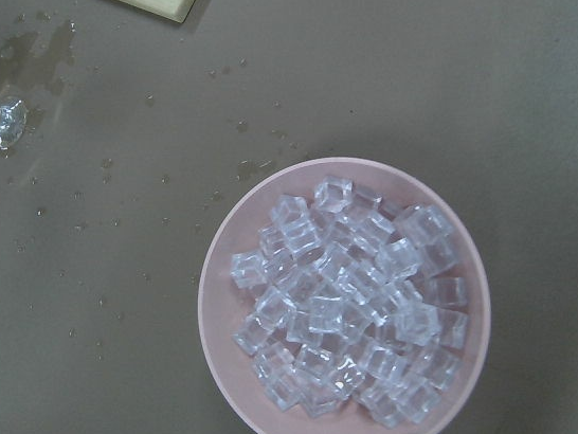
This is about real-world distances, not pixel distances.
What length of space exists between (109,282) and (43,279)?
9.4 cm

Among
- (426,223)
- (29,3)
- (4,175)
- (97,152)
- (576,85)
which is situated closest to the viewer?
(426,223)

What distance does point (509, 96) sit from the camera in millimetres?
392

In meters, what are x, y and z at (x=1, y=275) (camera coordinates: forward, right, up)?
(0.576, -0.337, -0.069)

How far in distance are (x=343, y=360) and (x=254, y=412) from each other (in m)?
0.07

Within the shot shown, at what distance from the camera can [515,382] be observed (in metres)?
0.36

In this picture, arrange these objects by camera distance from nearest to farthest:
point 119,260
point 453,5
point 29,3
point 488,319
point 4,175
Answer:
1. point 488,319
2. point 453,5
3. point 119,260
4. point 4,175
5. point 29,3

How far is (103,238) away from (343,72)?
1.000 ft

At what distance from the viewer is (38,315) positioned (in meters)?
0.54

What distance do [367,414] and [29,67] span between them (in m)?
0.58

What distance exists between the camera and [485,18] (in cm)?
41.0

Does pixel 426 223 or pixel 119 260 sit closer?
pixel 426 223

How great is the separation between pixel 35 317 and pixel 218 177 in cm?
26.6

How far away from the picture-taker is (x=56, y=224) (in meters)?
0.56

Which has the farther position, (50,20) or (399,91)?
(50,20)

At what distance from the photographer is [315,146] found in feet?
1.47

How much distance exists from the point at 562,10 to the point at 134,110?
1.383 ft

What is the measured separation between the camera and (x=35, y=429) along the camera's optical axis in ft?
1.70

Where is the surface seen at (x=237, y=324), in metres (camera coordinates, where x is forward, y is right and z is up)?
(0.383, -0.040, -0.084)

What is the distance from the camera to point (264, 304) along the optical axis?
37.4 cm

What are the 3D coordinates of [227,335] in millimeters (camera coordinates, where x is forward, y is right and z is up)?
(373, -47, -89)

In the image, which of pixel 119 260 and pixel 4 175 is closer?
pixel 119 260

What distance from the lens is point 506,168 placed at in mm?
384
